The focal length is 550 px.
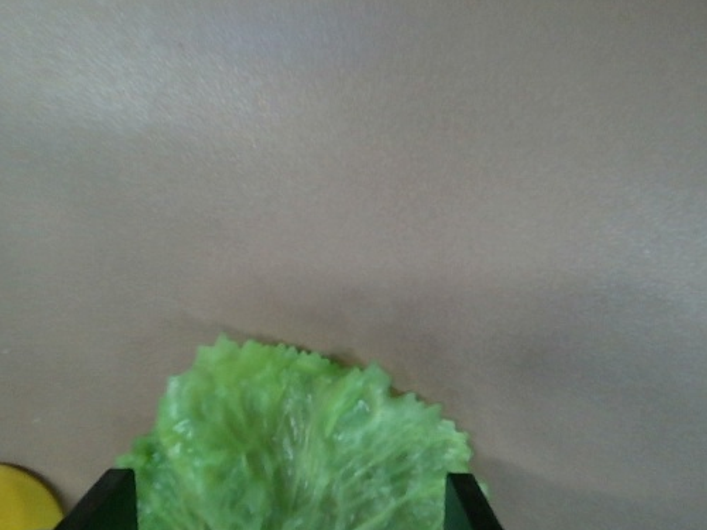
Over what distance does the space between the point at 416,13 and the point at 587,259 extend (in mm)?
86

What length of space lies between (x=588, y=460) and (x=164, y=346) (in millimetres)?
136

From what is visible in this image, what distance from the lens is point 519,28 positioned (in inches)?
6.20

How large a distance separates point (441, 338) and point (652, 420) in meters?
0.069

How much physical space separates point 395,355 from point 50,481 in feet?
0.400

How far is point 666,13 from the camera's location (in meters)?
0.156

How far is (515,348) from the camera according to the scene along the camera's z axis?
0.166 meters

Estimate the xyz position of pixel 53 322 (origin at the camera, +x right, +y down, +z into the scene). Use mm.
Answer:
(-96, 18, 169)

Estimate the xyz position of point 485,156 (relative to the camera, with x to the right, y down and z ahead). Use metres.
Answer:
(0.038, -0.031, 0.161)

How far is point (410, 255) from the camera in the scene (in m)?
0.164

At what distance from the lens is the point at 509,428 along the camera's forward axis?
168 millimetres

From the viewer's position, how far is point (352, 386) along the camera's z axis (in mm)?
160

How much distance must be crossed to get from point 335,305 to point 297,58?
0.073 metres

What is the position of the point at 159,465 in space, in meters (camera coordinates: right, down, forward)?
(-0.060, 0.062, 0.164)

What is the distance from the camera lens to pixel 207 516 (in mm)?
153

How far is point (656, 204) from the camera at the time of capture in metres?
0.161

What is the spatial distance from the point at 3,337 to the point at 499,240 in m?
0.159

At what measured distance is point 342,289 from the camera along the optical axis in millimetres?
165
